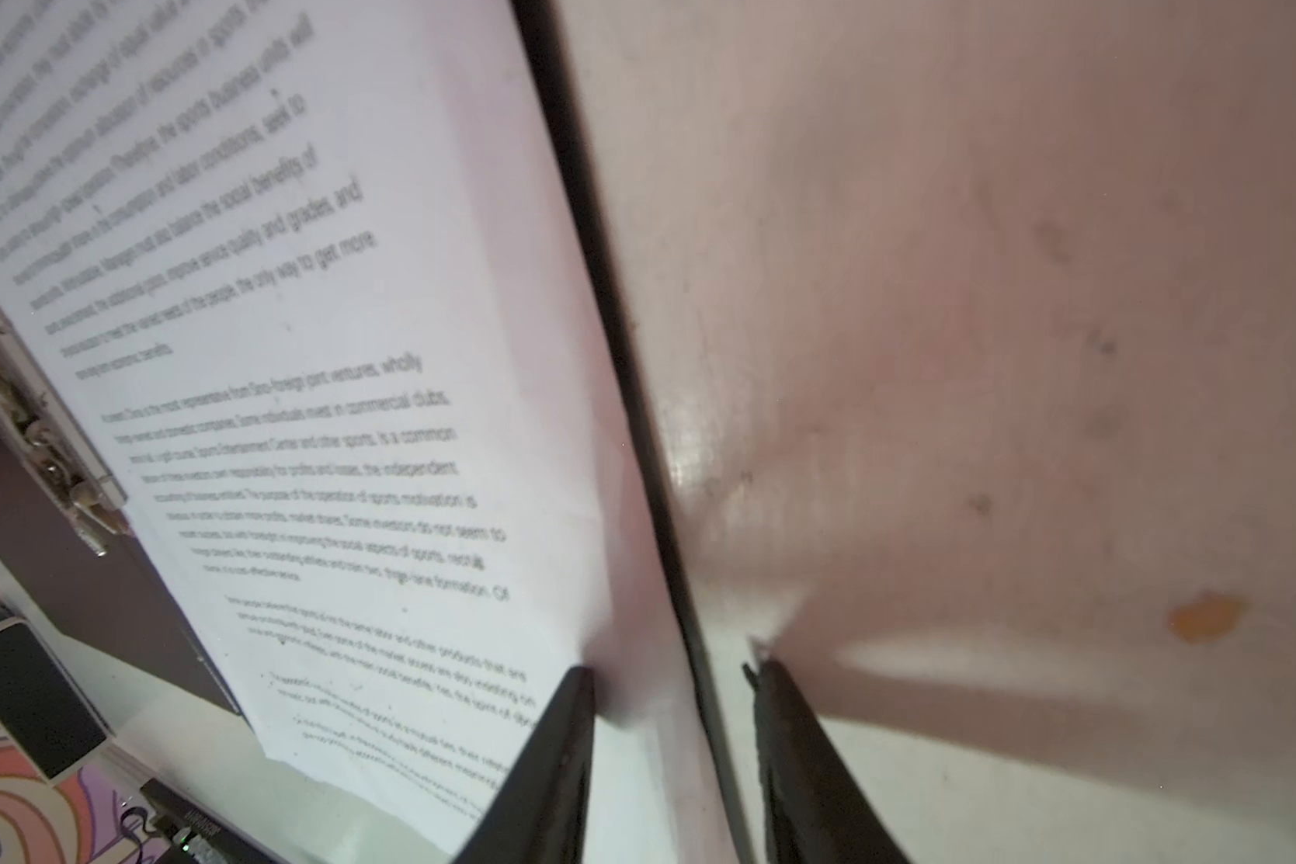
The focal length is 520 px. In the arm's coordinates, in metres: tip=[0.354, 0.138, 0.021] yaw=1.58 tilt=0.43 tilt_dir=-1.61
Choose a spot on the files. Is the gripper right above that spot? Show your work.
Files: pixel (314, 337)
Spot straight below the gripper: (682, 655)
Gap right in the image ~ -0.070 m
Gap up in the image ~ 0.054 m
Image right, in the arm's axes = (cos(yaw), sin(yaw)) = (cos(1.58), sin(1.58)) = (-0.009, 1.000)
Image up, in the arm's axes = (-sin(yaw), cos(yaw)) = (-1.000, -0.009)
Move = gap right * image right + gap up * image up = -0.070 * (-0.009, 1.000) + 0.054 * (-1.000, -0.009) = (-0.053, -0.070) m
New position = tip + move = (0.354, 0.138) + (-0.053, -0.070) = (0.301, 0.068) m
Distance to move = sqrt((-0.053)**2 + (-0.070)**2) = 0.088 m
Lined up (within 0.02 m)? 0.088 >= 0.02, so no
